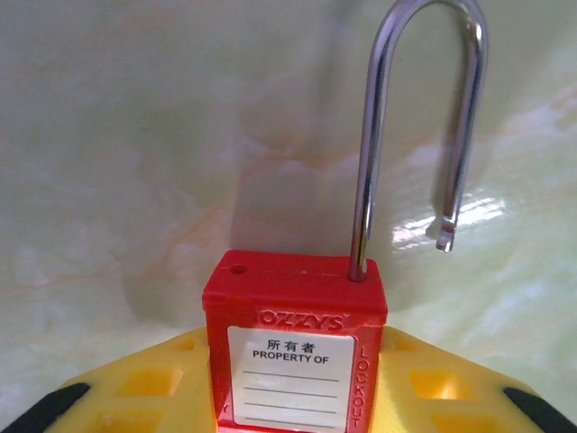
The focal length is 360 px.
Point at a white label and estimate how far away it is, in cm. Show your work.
Position in the image: (291, 376)
Opposite edges: (231, 375), (349, 385)
Size in pixels = √((349 − 231)² + (385 − 375)²) = 118 px
Real size ≈ 2.6 cm
Distance from the camera = focal length × real size / size in pixels = 360 × 2.6 / 118 = 7.9 cm
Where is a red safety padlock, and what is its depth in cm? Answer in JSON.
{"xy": [295, 322], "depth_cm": 7.3}
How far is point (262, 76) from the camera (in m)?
0.075
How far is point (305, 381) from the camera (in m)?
0.078
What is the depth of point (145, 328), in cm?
10.1
